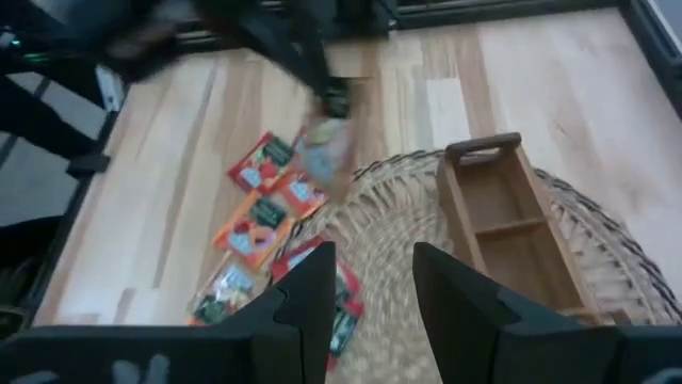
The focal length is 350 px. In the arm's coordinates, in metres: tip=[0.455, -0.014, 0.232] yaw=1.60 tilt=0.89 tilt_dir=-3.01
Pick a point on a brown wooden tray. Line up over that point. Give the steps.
Brown wooden tray: pixel (509, 243)
Spot straight below the gripper: (384, 343)
Gap right in the picture ≈ 0.125 m
Gap up in the picture ≈ 0.085 m
Picture right, in the arm's axes = (cos(yaw), sin(yaw)) = (cos(1.60), sin(1.60)) = (-0.029, 1.000)
Picture up, in the arm's axes = (-sin(yaw), cos(yaw)) = (-1.000, -0.029)
Move = gap right × picture right + gap up × picture up = 0.125 × (-0.029, 1.000) + 0.085 × (-1.000, -0.029) = (-0.089, 0.123) m
New position = tip + move = (0.455, -0.014) + (-0.089, 0.123) = (0.366, 0.109) m
Length of the move = √((-0.089)² + 0.123²) = 0.152 m
Already lined up (within 0.02 m)? 0.152 ≥ 0.02, so no
